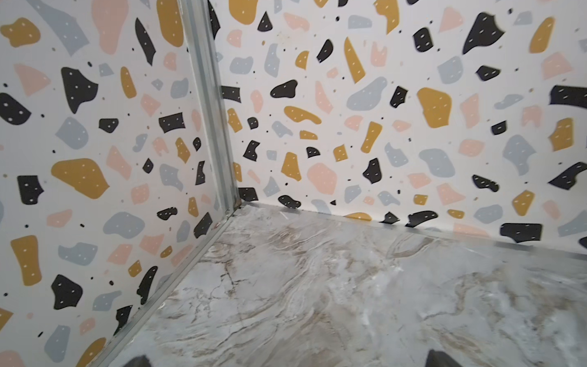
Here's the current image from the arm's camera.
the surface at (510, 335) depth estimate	12 inches.
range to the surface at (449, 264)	16 inches.
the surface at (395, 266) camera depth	16 inches.
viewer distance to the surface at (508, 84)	15 inches.
